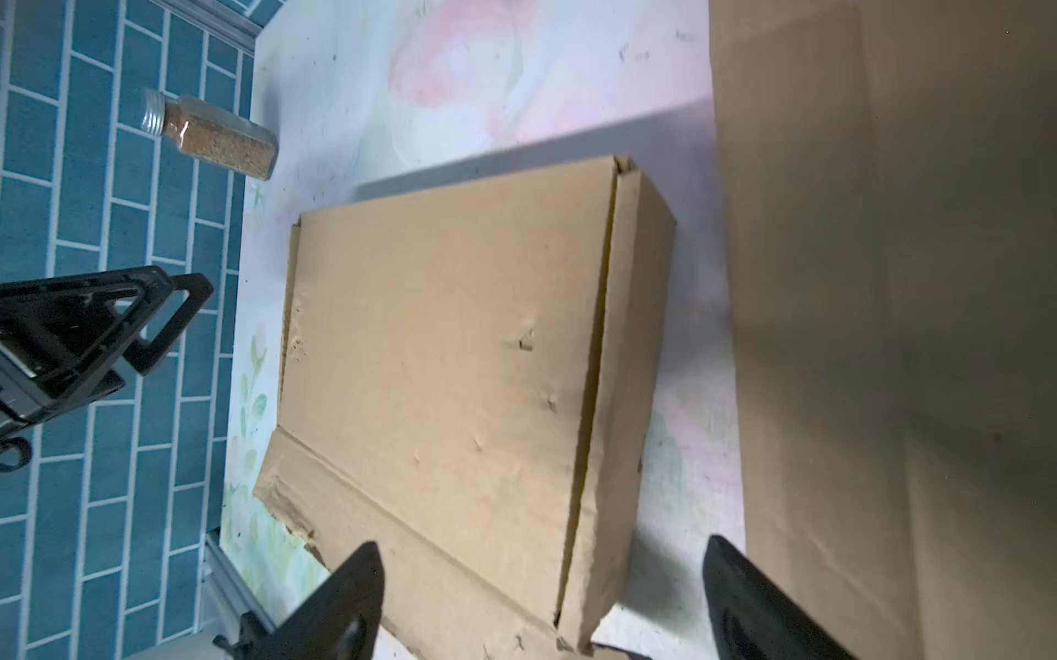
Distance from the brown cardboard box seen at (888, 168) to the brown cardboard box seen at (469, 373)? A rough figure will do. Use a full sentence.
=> Going straight from the brown cardboard box seen at (469, 373) to the brown cardboard box seen at (888, 168) covers 7 inches.
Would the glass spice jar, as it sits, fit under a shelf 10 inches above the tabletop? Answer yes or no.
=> Yes.
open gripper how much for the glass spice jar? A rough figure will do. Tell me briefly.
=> In reality, the glass spice jar is 2 inches wide.
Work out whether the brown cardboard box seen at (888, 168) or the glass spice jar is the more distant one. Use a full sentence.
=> Of the brown cardboard box seen at (888, 168) and the glass spice jar, the camera is farther from the glass spice jar.
